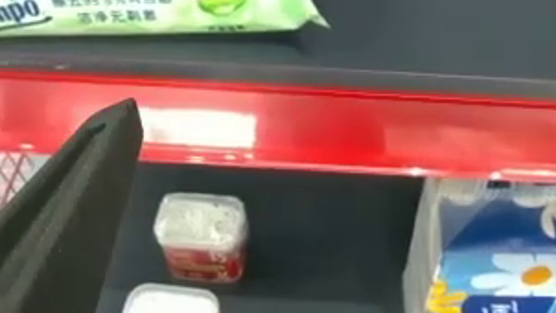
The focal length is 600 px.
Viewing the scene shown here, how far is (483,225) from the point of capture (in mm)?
479

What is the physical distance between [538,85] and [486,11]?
5.7cm

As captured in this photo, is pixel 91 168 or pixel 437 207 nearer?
pixel 91 168

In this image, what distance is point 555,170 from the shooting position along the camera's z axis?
27.3 centimetres

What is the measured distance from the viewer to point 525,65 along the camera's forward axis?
27.7cm

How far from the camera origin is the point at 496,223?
0.479 metres

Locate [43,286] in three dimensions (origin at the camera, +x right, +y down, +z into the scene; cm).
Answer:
(-3.1, 1.7, 8.3)

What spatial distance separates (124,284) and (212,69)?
0.474 metres

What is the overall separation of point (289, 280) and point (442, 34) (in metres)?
0.450

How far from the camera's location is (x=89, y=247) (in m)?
0.099

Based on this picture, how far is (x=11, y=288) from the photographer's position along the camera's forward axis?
0.260 feet

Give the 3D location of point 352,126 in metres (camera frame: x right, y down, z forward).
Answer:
(0.035, -0.014, 0.275)

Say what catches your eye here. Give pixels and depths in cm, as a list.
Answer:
- shelf (510,105): 26.6 cm

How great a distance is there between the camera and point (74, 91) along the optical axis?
0.284 meters

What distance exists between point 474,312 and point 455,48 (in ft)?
1.077

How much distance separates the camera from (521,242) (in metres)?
0.470

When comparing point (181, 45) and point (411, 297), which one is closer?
point (181, 45)

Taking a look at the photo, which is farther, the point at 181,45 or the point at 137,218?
the point at 137,218
